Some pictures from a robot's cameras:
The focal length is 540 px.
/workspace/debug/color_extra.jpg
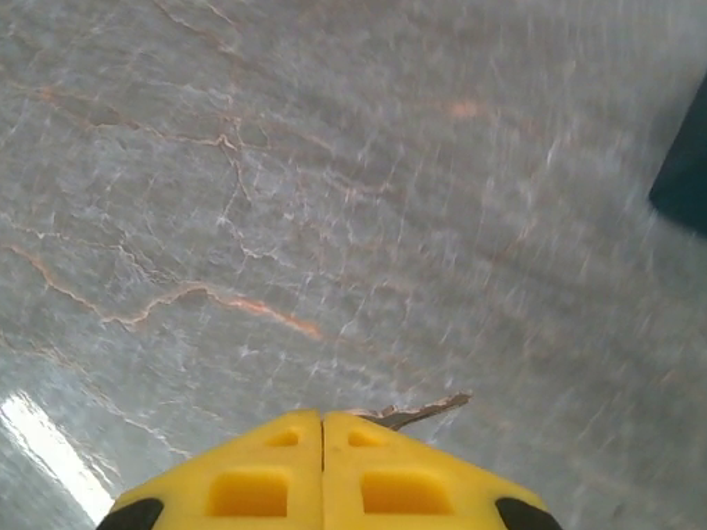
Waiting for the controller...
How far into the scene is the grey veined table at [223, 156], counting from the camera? About 0.329 m
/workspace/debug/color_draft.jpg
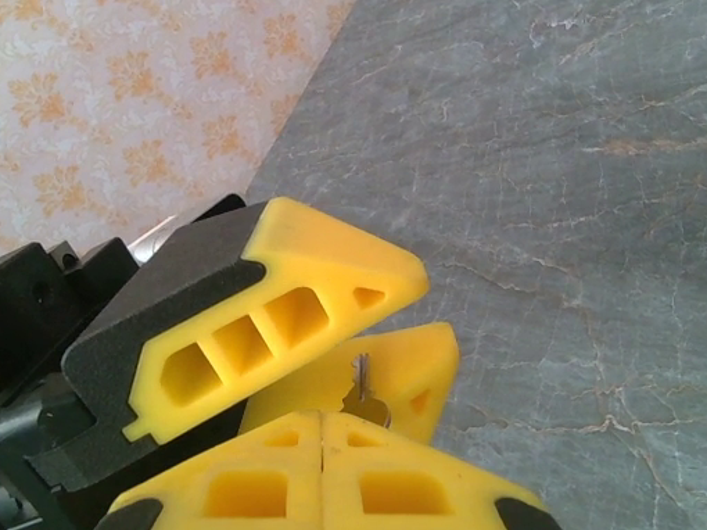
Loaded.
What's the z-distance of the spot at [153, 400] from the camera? About 0.097 m
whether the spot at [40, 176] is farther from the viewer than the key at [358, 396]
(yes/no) Yes
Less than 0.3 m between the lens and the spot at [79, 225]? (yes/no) No
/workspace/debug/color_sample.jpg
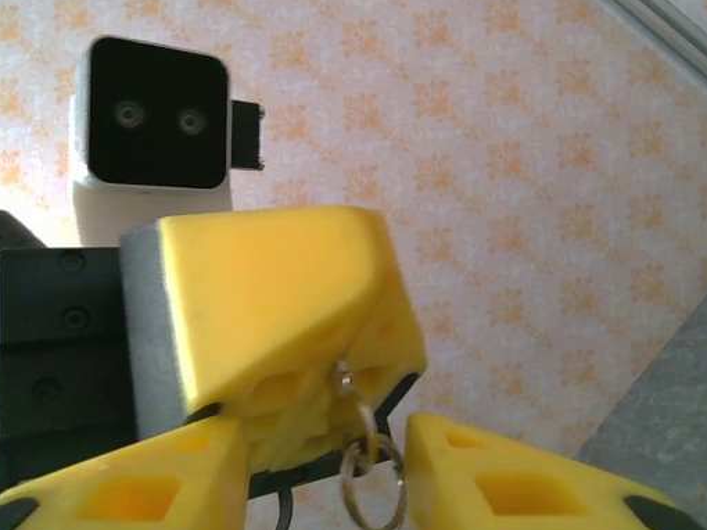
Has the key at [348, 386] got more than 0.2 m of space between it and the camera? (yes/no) No
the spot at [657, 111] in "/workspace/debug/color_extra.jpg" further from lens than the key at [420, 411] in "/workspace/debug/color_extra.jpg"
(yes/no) Yes
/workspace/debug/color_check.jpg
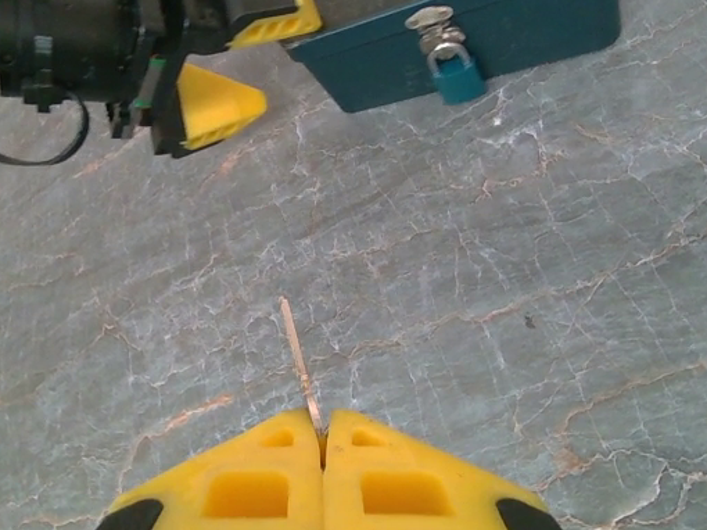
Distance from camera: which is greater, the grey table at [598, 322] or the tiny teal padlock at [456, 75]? The tiny teal padlock
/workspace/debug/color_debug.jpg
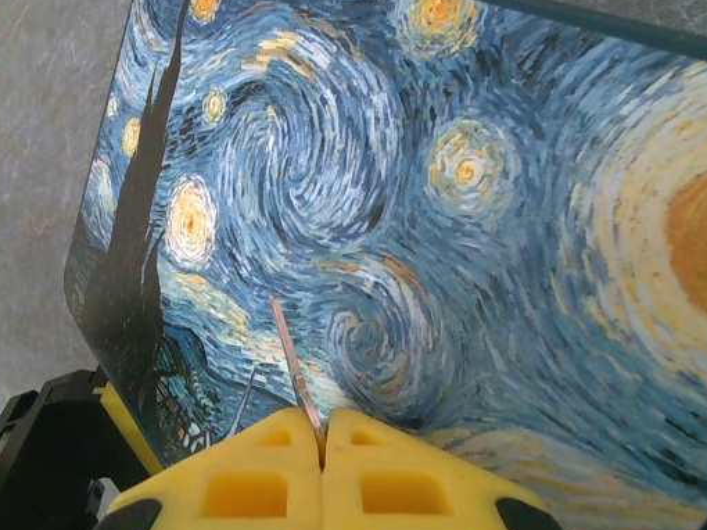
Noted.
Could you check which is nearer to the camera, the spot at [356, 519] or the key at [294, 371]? The spot at [356, 519]
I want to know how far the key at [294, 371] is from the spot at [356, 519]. About 0.046 m
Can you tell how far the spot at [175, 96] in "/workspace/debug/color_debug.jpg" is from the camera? About 0.134 m
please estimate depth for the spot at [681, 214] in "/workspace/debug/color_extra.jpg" About 0.316 m
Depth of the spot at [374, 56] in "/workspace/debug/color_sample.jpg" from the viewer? About 0.693 m
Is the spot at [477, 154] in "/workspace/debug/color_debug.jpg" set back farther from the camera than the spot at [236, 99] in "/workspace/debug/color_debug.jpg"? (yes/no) No
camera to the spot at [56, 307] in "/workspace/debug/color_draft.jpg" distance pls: About 0.123 m
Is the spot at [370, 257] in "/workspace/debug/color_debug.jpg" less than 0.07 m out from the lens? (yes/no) No
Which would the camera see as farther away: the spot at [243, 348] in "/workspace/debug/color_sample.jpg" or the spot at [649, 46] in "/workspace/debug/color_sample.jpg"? The spot at [649, 46] in "/workspace/debug/color_sample.jpg"
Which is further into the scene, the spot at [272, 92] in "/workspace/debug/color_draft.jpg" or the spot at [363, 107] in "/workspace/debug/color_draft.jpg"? The spot at [272, 92] in "/workspace/debug/color_draft.jpg"
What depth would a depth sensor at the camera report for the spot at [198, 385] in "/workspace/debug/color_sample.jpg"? About 0.082 m
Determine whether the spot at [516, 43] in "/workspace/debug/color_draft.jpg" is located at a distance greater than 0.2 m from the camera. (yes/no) Yes
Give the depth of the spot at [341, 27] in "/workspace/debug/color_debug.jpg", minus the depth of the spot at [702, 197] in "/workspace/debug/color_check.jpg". -0.148 m
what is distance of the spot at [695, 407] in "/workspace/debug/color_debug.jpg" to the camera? About 0.065 m
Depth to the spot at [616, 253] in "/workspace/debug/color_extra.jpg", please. About 0.322 m
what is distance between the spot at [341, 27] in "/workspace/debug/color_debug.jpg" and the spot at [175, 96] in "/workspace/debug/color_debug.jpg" About 0.057 m
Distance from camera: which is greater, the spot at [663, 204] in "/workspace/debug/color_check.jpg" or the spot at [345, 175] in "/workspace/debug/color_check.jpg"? The spot at [345, 175] in "/workspace/debug/color_check.jpg"
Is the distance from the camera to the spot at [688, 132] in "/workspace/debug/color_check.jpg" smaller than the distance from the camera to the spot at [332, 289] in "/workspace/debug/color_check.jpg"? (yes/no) Yes
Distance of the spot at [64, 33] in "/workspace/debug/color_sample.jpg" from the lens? About 0.677 m
